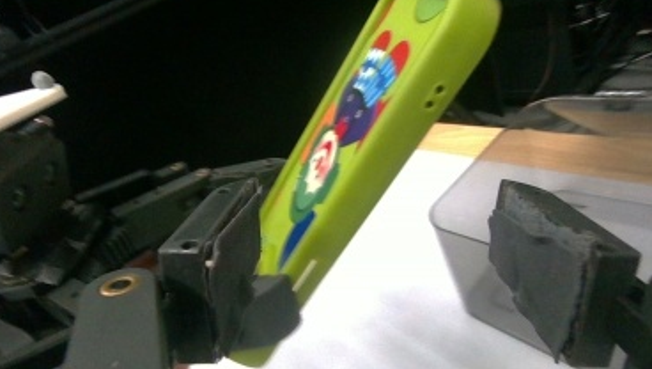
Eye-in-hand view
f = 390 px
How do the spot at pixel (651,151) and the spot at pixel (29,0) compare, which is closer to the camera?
spot at pixel (651,151)
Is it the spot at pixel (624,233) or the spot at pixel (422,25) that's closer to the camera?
spot at pixel (422,25)
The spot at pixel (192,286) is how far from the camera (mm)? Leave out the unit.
74
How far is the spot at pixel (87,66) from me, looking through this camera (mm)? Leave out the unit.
879
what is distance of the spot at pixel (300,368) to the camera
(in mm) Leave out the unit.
329
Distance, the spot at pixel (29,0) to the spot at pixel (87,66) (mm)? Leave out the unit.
164
